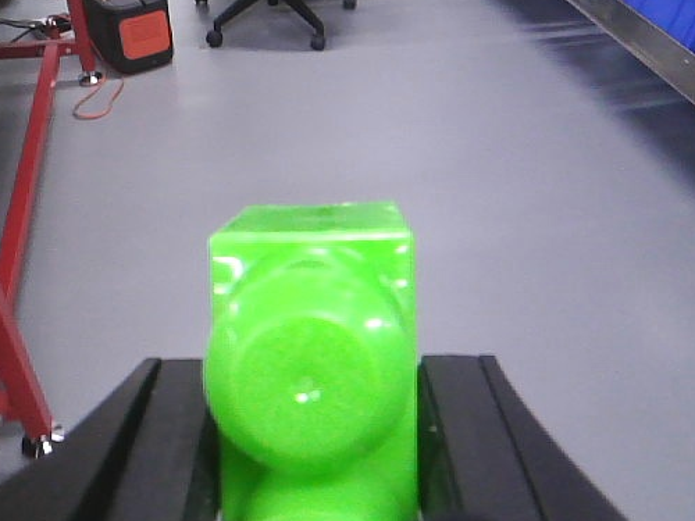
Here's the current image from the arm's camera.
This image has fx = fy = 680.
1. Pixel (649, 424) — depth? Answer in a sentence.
I'd say 1.42 meters.
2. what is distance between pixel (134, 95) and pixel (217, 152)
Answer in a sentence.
The distance is about 0.43 meters.
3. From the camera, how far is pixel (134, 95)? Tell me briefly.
Approximately 2.17 meters.
